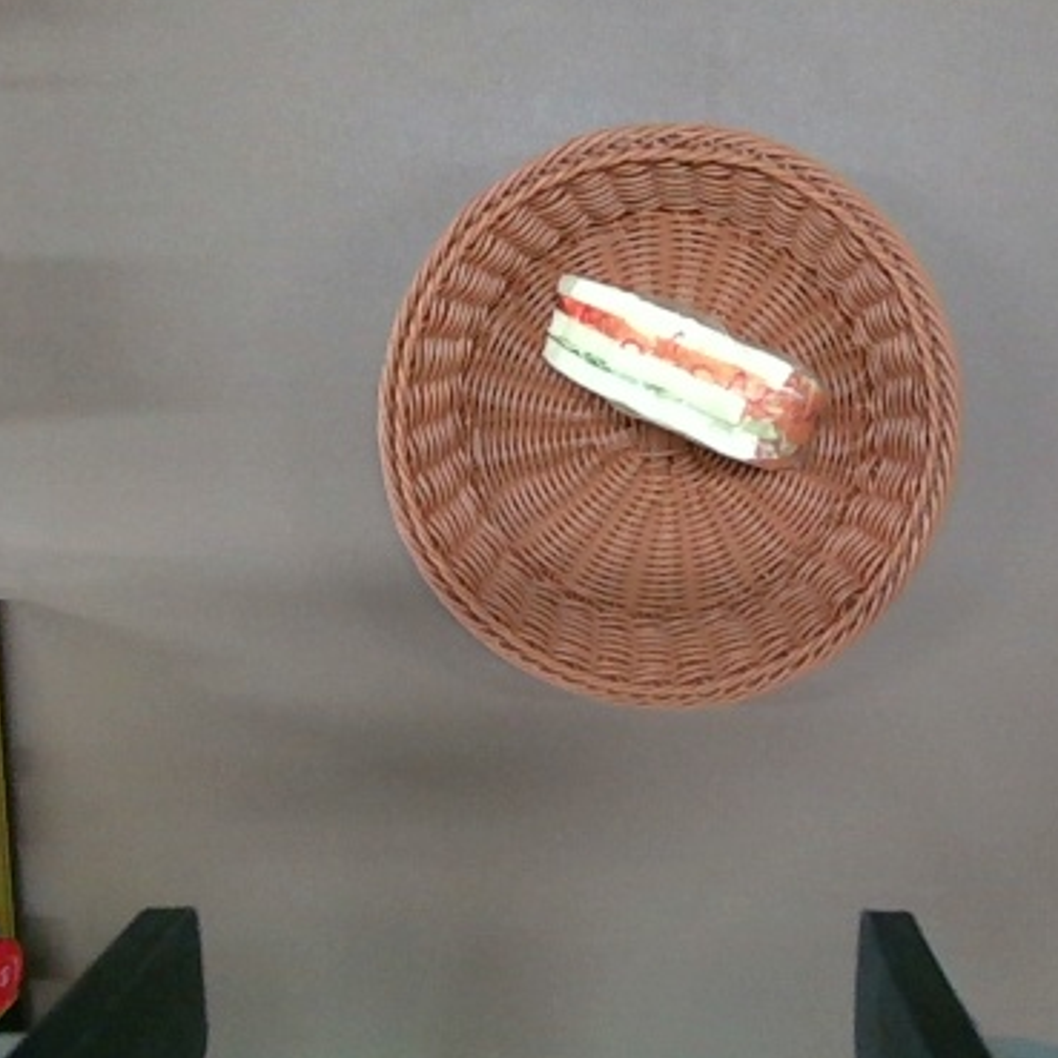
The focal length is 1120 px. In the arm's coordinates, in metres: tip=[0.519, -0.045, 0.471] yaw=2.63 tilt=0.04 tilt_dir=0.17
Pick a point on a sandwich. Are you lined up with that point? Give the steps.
Sandwich: at (669, 371)
Where the gripper would land: (619, 507)
Error right in the image: about 0.027 m
Error up in the image: about 0.075 m
Image right, in the arm's axes = (cos(yaw), sin(yaw)) = (cos(2.63), sin(2.63)) = (-0.872, 0.490)
Image up, in the arm's axes = (-sin(yaw), cos(yaw)) = (-0.490, -0.872)
Move = error right * image right + error up * image up = 0.027 * (-0.872, 0.490) + 0.075 * (-0.490, -0.872) = (-0.060, -0.052) m
New position = tip + move = (0.519, -0.045) + (-0.060, -0.052) = (0.459, -0.097) m
Distance to move = sqrt((-0.060)^2 + (-0.052)^2) = 0.079 m
Lined up (within 0.02 m)? 0.079 >= 0.02, so no
